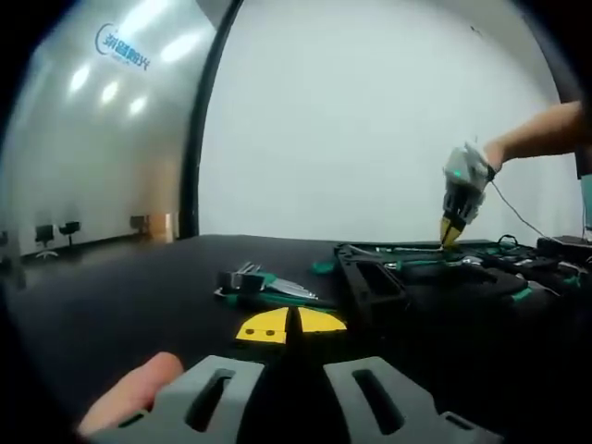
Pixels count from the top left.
So how far is the surface at (x=201, y=142) from the surface at (x=409, y=178)?
[1] 76.6 centimeters
[2] 137.7 centimeters
[1] 76.6 centimeters
I'm trying to figure out if the surface at (x=201, y=244) or the surface at (x=191, y=152) is closer to the camera. Which?
[1] the surface at (x=191, y=152)
[2] the surface at (x=201, y=244)
[2] the surface at (x=201, y=244)
If I'm looking through this camera, how far away is the surface at (x=255, y=154)?
[1] 62.7 centimeters
[2] 35.4 centimeters
[1] 62.7 centimeters
